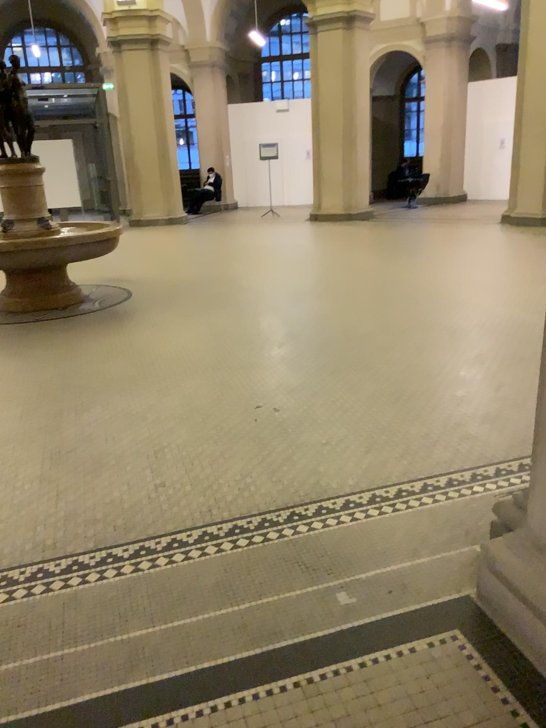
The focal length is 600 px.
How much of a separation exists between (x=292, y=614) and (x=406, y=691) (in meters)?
0.44

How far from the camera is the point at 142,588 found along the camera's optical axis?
2107 mm

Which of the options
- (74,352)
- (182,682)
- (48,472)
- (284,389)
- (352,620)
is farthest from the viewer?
(74,352)

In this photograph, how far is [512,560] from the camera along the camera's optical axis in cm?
181

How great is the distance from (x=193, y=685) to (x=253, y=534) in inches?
28.9

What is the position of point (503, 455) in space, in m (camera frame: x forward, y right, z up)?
(2.89, 1.11, -0.48)

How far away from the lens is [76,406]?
376 cm

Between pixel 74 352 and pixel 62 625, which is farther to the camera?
pixel 74 352

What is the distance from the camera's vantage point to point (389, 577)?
2.10 meters

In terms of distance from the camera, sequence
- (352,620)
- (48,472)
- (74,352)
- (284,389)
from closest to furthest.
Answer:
1. (352,620)
2. (48,472)
3. (284,389)
4. (74,352)

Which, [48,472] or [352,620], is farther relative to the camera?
[48,472]

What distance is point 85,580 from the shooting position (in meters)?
2.17

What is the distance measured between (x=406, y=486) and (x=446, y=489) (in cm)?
17

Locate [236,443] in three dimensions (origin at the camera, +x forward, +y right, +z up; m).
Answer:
(3.17, -0.19, -0.46)

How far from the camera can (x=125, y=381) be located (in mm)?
4156

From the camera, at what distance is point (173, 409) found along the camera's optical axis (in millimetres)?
3645

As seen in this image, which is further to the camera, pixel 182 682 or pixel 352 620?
pixel 352 620

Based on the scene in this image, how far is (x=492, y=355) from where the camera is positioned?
4258mm

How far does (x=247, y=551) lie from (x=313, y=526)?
299mm

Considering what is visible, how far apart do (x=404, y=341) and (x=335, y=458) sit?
193cm

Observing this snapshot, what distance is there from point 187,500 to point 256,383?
4.69 feet

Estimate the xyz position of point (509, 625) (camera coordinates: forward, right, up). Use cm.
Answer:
(181, 71, -81)

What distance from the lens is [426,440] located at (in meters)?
3.08
